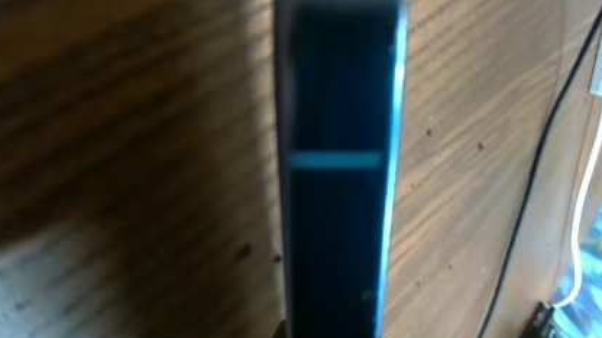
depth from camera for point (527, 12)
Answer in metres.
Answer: 0.244 m.
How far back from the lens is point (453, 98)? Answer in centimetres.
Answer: 20.7 cm.
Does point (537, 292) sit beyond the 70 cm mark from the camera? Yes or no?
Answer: No.
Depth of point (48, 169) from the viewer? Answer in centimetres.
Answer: 8.9 cm.
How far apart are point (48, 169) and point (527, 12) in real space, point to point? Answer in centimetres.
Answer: 24.3 cm.
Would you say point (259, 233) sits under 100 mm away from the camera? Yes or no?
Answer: No.
